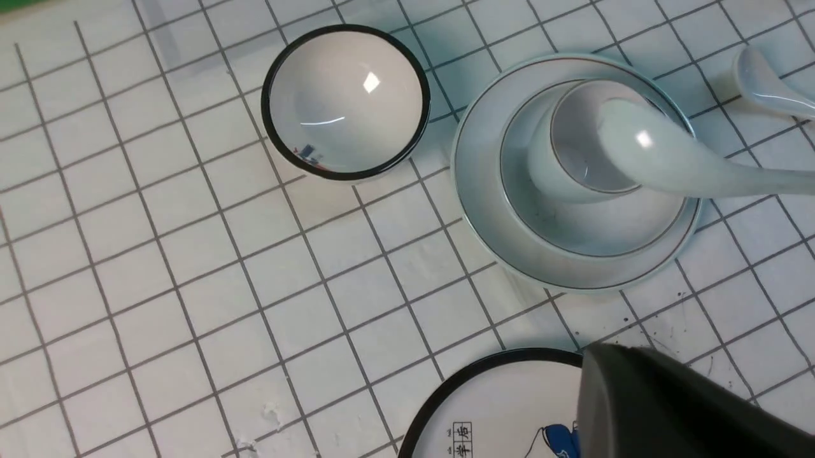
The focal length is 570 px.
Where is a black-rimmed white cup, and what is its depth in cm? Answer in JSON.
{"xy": [346, 90], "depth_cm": 41.3}
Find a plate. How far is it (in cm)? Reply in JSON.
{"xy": [561, 272], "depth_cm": 39.8}
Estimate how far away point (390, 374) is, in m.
0.395
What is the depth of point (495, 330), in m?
0.404
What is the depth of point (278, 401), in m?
0.390
